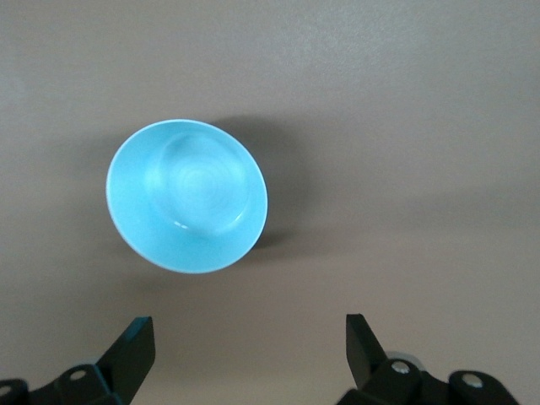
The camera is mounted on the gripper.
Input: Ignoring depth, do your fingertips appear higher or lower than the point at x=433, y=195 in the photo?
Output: lower
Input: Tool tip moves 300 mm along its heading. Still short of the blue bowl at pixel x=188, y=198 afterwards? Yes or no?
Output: no
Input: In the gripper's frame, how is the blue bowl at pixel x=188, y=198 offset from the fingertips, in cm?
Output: left 6.4 cm; up 4.8 cm; forward 14.2 cm
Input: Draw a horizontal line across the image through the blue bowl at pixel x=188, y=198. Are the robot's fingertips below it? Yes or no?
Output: yes
